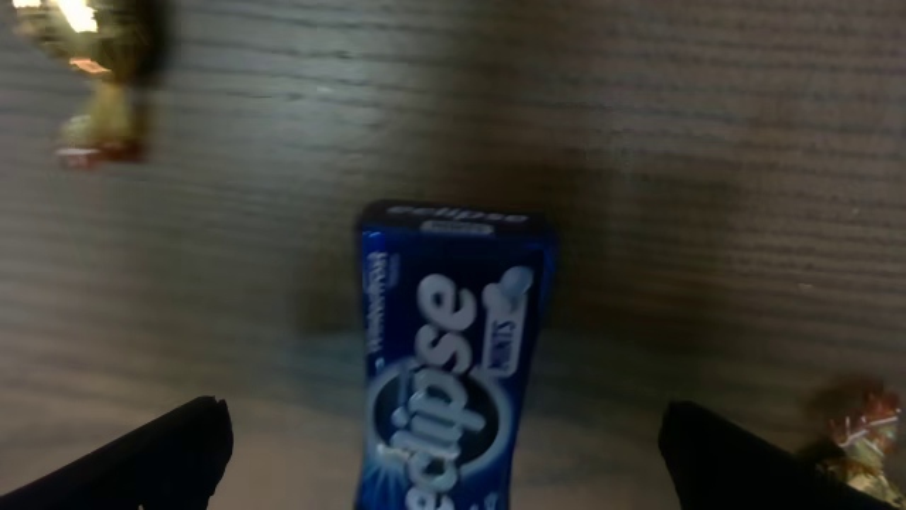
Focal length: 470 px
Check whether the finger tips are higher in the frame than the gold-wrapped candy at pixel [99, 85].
nope

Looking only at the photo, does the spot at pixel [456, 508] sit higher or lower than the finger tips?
lower

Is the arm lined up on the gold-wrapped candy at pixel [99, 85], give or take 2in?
nope

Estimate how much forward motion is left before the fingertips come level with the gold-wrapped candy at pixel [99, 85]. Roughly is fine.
1in

